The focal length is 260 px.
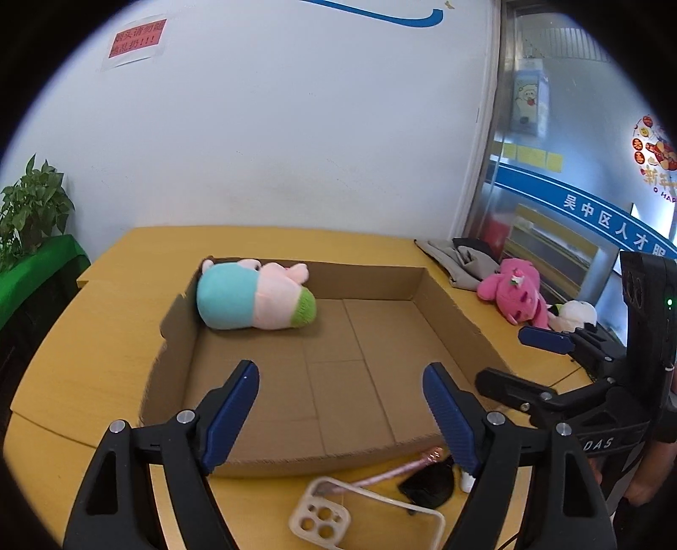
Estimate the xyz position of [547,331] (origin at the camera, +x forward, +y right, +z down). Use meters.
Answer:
(0.173, 0.182, 0.035)

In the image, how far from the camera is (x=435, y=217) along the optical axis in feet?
3.267

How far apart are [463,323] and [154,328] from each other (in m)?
0.517

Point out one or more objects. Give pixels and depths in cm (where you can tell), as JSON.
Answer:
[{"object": "plush pig", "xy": [254, 303], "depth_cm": 34.4}, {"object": "open cardboard box", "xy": [381, 279], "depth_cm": 51.3}, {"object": "white plush", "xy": [576, 313]}]

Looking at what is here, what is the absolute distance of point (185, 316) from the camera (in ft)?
0.996

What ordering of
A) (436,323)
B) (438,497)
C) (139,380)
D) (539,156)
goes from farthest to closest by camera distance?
(539,156)
(436,323)
(139,380)
(438,497)

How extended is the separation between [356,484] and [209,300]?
28.8 cm

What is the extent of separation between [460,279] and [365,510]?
0.640m

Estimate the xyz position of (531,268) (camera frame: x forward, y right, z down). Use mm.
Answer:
(635, 585, -71)

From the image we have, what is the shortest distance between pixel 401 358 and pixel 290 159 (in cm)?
67.8

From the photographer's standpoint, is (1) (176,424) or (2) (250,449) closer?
(1) (176,424)

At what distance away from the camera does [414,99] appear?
0.703m

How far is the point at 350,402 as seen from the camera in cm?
31.0

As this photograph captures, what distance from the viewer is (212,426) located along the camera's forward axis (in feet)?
0.227

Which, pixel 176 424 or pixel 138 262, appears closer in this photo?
pixel 176 424

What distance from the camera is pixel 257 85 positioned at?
576mm

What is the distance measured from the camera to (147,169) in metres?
0.606

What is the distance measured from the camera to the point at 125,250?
541 mm
